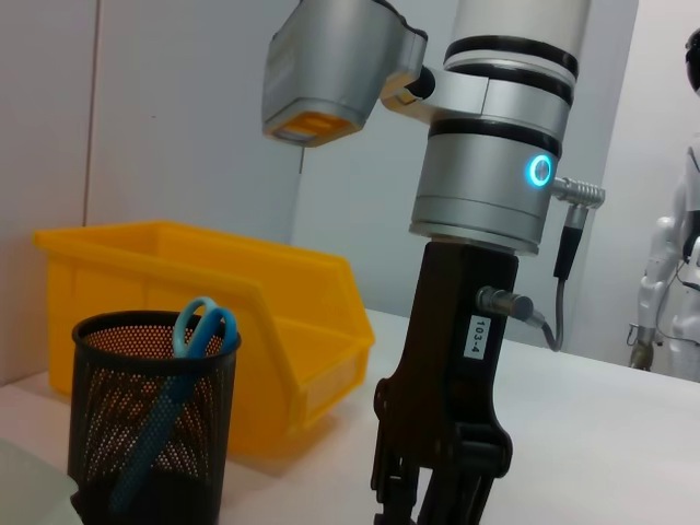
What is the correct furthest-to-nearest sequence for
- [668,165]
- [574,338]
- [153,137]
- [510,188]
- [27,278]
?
[574,338] > [668,165] > [153,137] > [27,278] > [510,188]

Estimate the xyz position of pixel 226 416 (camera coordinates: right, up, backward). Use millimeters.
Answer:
(-60, -78, -346)

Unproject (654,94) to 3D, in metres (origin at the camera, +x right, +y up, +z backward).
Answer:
(1.063, 0.581, -2.295)

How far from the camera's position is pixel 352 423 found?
51.5cm

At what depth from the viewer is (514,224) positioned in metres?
0.280

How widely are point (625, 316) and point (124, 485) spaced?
7.800ft

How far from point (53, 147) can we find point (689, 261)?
166.0 centimetres

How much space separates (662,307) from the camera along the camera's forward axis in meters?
2.199

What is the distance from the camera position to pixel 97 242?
518 mm

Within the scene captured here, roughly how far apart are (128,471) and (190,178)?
40.6 centimetres

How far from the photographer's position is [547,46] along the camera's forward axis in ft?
0.902

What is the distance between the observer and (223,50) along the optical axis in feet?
2.261

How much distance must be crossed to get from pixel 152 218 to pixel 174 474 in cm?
35.1

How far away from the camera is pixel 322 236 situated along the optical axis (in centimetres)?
93.2

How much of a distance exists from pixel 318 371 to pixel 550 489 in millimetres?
177

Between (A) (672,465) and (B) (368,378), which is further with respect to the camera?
(B) (368,378)

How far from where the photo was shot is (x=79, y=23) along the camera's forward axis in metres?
0.504

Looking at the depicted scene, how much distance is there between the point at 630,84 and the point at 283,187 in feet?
6.219

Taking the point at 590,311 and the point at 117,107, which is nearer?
the point at 117,107

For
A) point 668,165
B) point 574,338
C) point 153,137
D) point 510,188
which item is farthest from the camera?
point 574,338

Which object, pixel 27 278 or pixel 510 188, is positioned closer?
pixel 510 188

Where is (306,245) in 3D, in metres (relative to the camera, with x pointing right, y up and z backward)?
(-0.051, 0.027, -0.937)

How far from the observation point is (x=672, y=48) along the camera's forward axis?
224.8 cm
